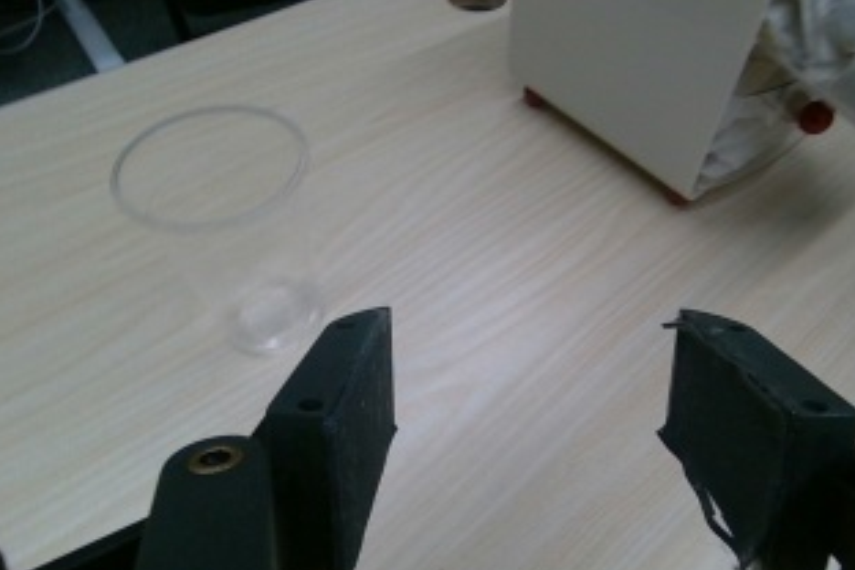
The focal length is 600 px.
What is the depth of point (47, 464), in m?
0.246
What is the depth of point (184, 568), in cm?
5.4
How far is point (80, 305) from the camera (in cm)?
29.5
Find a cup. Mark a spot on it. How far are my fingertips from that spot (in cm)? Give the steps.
Where the fingertips would meet: at (535, 365), depth ≈ 11.4 cm
Cup: at (212, 168), depth ≈ 24.1 cm
Ahead = object depth - fingertip depth = 24.1 - 11.4 = 12.7 cm
Right of the fingertips ≈ -12.1 cm
Down from the fingertips ≈ -7.2 cm
Total distance = √(ahead² + right² + down²) = √(12.7² + (-12.1)² + (-7.2)²) = 19.0 cm
